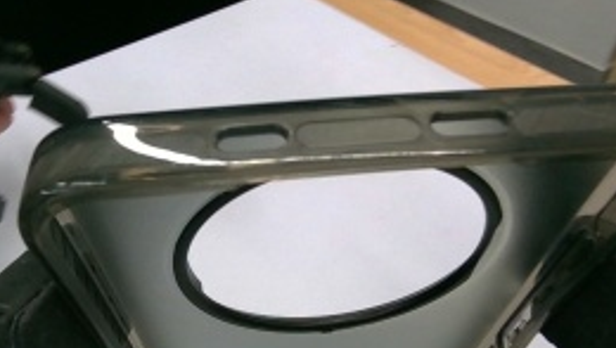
Behind the spot at pixel (456, 297), at a greater camera distance, sits the spot at pixel (565, 27), by 1436 millimetres.
Looking through the camera, the spot at pixel (145, 334) is about 79 millimetres away.
The estimated depth of the spot at pixel (150, 22) from the camera is 1212 millimetres.
Between the spot at pixel (100, 313) and the spot at pixel (240, 93), the one that lies farther from the camera is the spot at pixel (240, 93).
The spot at pixel (382, 230) has a depth from the camera of 368 millimetres.
Taking depth into account, the spot at pixel (145, 334) and the spot at pixel (456, 297) are 49 millimetres apart.
